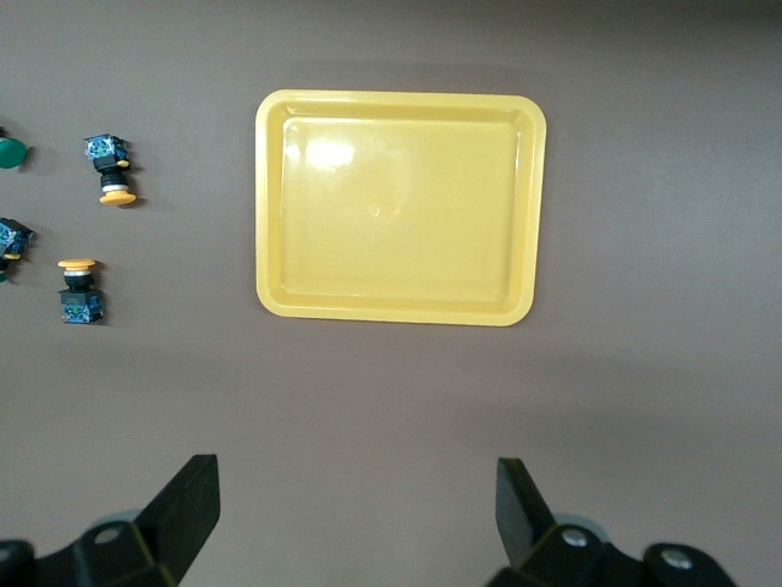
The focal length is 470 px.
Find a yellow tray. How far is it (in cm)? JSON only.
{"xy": [401, 208], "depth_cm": 58.3}
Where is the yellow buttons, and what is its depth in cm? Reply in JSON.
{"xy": [77, 291], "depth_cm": 58.9}
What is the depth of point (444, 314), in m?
0.583
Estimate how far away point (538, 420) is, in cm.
61.3
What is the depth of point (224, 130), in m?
0.579
